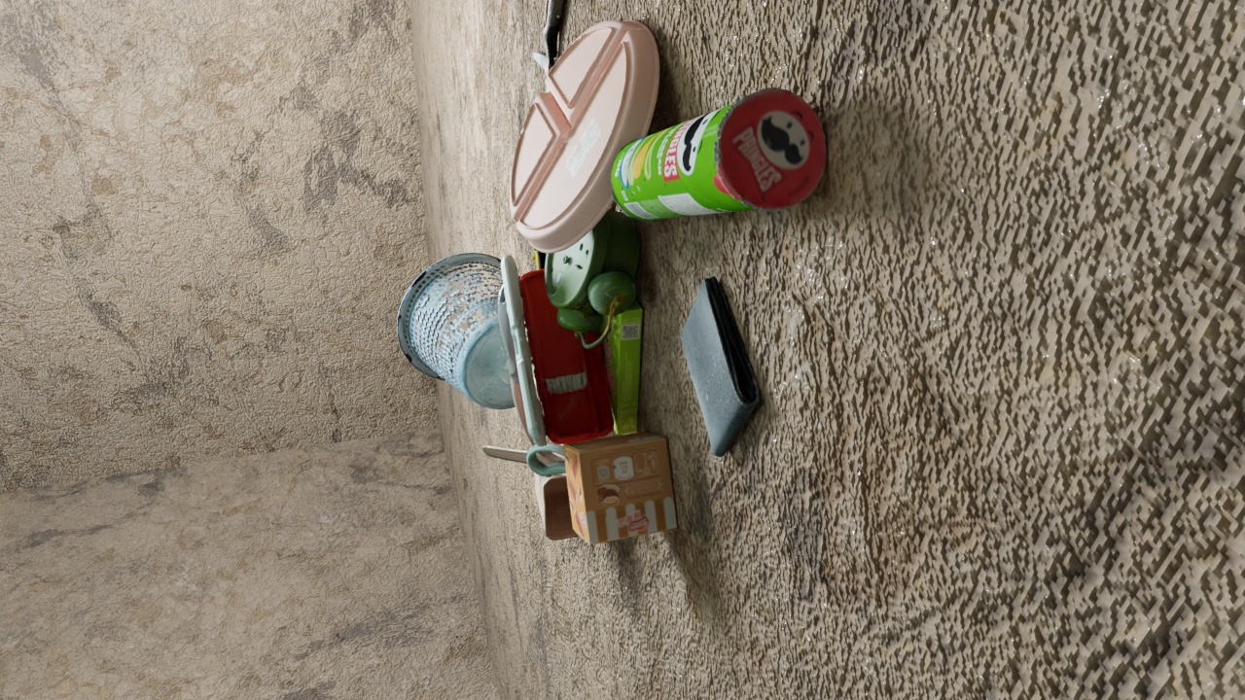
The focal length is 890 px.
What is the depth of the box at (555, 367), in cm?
95.1
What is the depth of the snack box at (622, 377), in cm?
97.9
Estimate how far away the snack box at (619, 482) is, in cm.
91.5
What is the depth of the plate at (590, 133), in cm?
83.6
